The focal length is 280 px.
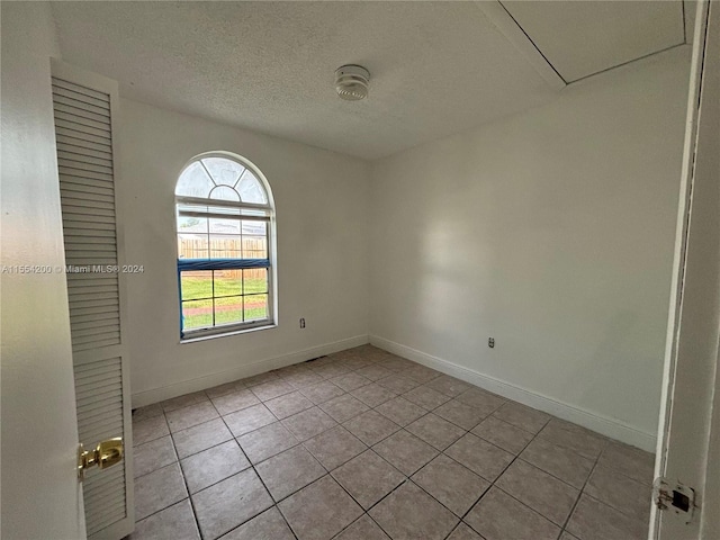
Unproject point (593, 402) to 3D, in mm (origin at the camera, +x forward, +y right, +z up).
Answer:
(2172, 1784, -1010)

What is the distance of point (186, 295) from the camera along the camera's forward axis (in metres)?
2.74

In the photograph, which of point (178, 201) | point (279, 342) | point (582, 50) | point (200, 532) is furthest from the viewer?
point (279, 342)

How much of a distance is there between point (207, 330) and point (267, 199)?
1518 mm

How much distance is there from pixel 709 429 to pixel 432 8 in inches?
73.2

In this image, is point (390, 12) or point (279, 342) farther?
point (279, 342)

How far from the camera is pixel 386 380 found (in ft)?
9.72

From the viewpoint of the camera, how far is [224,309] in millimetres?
2986

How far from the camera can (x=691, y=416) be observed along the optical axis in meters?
0.45

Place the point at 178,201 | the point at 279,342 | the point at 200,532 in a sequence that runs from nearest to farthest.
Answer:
1. the point at 200,532
2. the point at 178,201
3. the point at 279,342

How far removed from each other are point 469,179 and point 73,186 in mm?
2890

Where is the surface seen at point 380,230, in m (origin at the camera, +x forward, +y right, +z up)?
(3.85, 0.28, 0.54)

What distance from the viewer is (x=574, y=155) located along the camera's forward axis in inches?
86.4

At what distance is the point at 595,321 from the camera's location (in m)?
2.14

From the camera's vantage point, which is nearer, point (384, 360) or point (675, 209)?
point (675, 209)

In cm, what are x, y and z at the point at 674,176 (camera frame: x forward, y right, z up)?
(181, 200, 60)

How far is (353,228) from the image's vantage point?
3.85 m

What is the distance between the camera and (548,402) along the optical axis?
2391 mm

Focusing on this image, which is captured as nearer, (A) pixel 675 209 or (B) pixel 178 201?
(A) pixel 675 209

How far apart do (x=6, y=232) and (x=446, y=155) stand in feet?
10.6

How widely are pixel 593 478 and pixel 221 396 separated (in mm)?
2865

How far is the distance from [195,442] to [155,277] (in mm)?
1410

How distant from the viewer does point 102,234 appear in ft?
4.14
